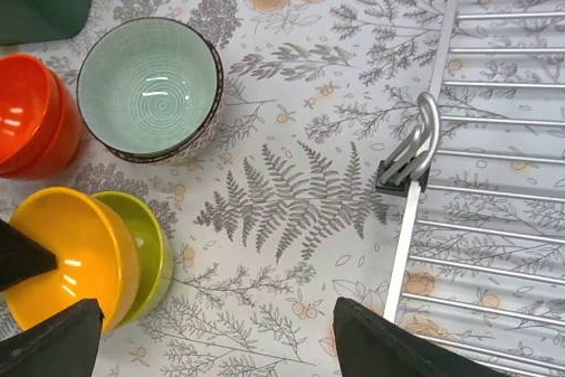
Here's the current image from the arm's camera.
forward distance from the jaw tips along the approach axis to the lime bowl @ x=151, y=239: 159 mm
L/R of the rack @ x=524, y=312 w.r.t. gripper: right
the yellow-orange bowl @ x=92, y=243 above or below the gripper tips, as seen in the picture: above
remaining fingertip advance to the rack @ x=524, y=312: 71 mm
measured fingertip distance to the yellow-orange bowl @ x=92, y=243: 226 mm
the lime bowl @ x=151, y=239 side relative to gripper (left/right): left
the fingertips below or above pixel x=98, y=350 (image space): above
